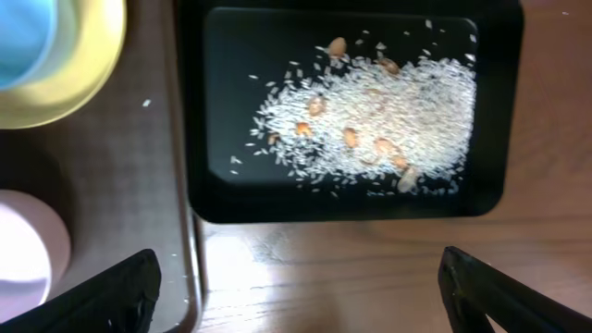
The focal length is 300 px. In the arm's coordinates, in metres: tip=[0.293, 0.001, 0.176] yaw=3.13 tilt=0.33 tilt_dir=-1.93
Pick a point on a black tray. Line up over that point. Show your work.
Black tray: pixel (243, 36)
Where the gripper would land: (271, 178)
Gap right in the image ≈ -0.023 m
Gap up in the image ≈ 0.125 m
Image right, in the arm's axes = (cos(yaw), sin(yaw)) = (cos(3.13), sin(3.13)) = (-1.000, 0.012)
Image up, in the arm's axes = (-sin(yaw), cos(yaw)) = (-0.012, -1.000)
Move = gap right * image right + gap up * image up = -0.023 * (-1.000, 0.012) + 0.125 * (-0.012, -1.000) = (0.021, -0.125) m
Target = tip + move = (0.293, 0.001) + (0.021, -0.125) = (0.314, -0.124) m
Distance to move = sqrt(0.021^2 + (-0.125)^2) = 0.127 m
Lined up before the move (within 0.02 m)? 0.127 >= 0.02, so no
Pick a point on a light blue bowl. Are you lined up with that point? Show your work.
Light blue bowl: pixel (38, 30)
Where the gripper would land: (271, 178)
Gap right in the image ≈ -0.185 m
Gap up in the image ≈ 0.123 m
Image right, in the arm's axes = (cos(yaw), sin(yaw)) = (cos(3.13), sin(3.13)) = (-1.000, 0.012)
Image up, in the arm's axes = (-sin(yaw), cos(yaw)) = (-0.012, -1.000)
Move = gap right * image right + gap up * image up = -0.185 * (-1.000, 0.012) + 0.123 * (-0.012, -1.000) = (0.184, -0.125) m
Target = tip + move = (0.293, 0.001) + (0.184, -0.125) = (0.477, -0.124) m
Distance to move = sqrt(0.184^2 + (-0.125)^2) = 0.222 m
Lined up (within 0.02 m)? 0.222 >= 0.02, so no
